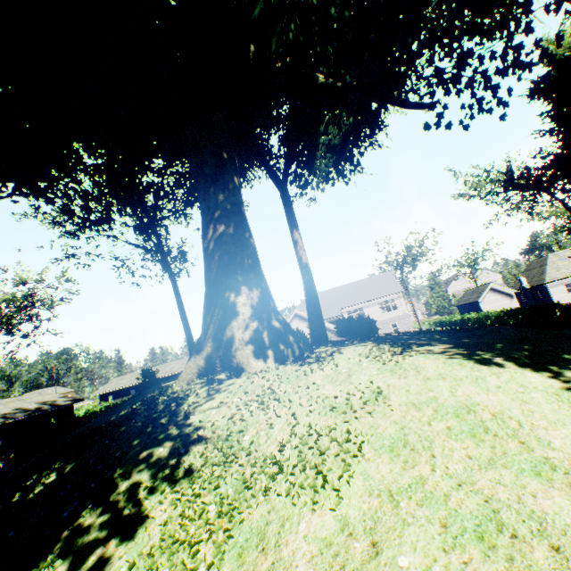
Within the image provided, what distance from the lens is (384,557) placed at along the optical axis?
2.72 metres

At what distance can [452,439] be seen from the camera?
421 cm

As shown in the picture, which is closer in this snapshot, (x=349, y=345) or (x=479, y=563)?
(x=479, y=563)

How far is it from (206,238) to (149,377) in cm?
2437

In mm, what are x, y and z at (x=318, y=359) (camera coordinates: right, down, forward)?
(965, 2208, 8461)

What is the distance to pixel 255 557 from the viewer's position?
10.3ft

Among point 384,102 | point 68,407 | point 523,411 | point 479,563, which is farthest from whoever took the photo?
point 68,407

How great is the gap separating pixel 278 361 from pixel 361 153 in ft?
37.4

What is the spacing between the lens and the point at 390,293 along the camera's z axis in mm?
45312

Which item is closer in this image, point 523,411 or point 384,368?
point 523,411

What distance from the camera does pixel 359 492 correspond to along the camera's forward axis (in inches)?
142

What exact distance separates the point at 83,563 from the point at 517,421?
22.2ft

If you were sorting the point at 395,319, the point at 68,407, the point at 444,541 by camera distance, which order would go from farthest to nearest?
the point at 395,319, the point at 68,407, the point at 444,541

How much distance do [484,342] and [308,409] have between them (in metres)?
5.61

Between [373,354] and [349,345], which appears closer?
[373,354]

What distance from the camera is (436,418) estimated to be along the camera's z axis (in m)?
4.71

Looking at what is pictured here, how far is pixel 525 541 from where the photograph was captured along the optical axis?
2.56m

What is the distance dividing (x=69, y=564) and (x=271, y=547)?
3.37 metres

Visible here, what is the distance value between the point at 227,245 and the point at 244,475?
702cm

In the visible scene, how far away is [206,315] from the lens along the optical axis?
33.0ft

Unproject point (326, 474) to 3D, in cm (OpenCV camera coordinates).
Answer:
(59, 267, 404)

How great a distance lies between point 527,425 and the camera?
430cm

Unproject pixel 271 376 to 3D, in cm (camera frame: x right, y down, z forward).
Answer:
(-39, 255, 805)
